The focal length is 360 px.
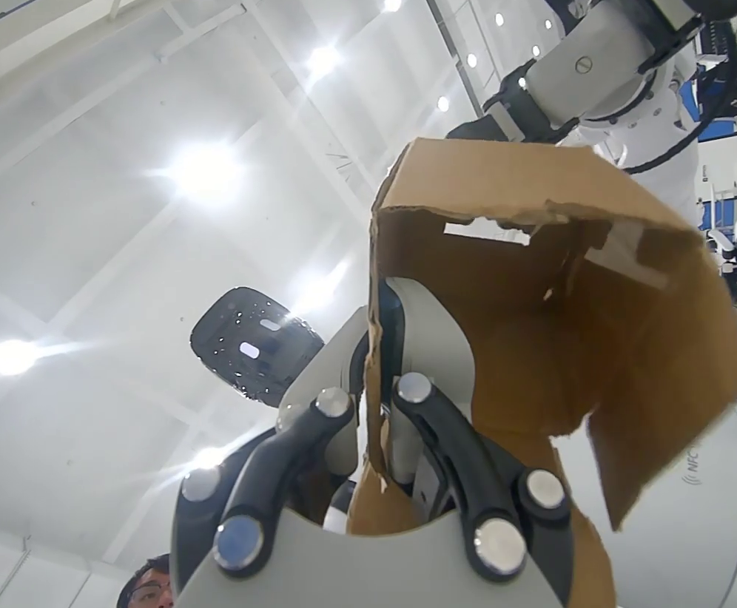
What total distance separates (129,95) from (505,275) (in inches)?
173.50

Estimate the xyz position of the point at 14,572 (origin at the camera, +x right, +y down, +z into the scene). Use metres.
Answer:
(-3.528, 2.670, 3.128)

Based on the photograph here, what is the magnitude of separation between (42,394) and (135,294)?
127.4 centimetres

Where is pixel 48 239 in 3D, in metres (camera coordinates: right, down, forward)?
(-2.900, -0.591, 3.078)

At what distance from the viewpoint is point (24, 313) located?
3049mm

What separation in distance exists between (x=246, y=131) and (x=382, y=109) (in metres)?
1.91

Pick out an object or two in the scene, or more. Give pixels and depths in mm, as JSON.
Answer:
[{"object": "carton", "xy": [546, 313], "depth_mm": 182}]

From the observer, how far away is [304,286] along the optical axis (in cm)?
420.7

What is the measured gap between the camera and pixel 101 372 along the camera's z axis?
3.35 metres

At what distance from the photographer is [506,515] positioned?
6.0cm

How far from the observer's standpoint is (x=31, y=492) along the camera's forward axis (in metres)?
3.17

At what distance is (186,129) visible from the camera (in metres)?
3.56

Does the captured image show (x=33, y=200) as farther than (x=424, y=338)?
Yes

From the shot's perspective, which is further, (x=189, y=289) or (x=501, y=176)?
(x=189, y=289)

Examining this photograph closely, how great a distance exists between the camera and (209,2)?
3605mm

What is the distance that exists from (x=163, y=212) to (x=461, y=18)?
16.659 feet

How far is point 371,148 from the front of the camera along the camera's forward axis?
4.67 m
